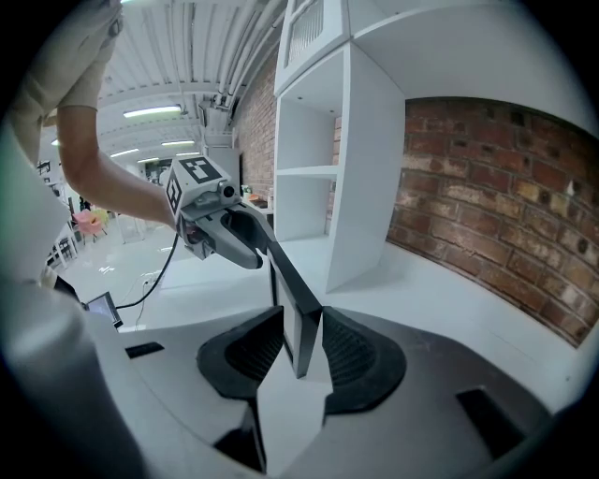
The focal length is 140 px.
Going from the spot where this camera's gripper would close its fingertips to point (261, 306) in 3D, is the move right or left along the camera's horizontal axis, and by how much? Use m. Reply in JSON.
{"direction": "left", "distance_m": 0.073}

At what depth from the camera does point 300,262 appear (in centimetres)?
41.4

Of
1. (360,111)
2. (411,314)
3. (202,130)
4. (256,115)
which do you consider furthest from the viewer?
(202,130)

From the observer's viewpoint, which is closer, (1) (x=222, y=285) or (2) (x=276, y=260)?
(2) (x=276, y=260)

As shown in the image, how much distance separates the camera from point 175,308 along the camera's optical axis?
23.0 cm

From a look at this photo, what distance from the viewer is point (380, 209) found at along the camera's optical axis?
0.306 metres

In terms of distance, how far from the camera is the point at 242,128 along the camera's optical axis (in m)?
1.925

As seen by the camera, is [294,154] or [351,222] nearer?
[351,222]

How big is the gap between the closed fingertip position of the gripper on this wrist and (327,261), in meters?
0.179

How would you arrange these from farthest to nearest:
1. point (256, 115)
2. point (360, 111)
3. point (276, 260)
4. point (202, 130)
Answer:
point (202, 130)
point (256, 115)
point (360, 111)
point (276, 260)

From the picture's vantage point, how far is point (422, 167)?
0.316 m

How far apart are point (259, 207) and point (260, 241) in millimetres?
1086

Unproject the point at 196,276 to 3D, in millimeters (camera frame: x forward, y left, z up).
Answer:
(326, 283, -106)

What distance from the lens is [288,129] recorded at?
0.380 m

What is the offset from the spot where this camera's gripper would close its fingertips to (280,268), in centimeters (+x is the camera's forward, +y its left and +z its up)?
(1.5, 1.1, 2.6)

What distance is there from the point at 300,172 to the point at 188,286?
0.392 meters

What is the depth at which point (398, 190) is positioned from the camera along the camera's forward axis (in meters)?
0.397

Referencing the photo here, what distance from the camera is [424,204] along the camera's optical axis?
0.336 meters

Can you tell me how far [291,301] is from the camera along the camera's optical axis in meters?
0.106

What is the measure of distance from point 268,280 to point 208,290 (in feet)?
0.487

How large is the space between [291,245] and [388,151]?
1.325 ft

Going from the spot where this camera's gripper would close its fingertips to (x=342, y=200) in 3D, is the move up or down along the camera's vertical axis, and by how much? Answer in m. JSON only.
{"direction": "up", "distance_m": 0.114}

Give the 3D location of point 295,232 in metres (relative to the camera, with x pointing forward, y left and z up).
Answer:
(0.537, 0.020, 0.019)

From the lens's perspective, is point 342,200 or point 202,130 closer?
point 342,200

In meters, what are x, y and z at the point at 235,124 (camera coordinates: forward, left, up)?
(2.432, 1.415, 2.446)

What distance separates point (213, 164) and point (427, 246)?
56.8 cm

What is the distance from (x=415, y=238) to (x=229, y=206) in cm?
50.5
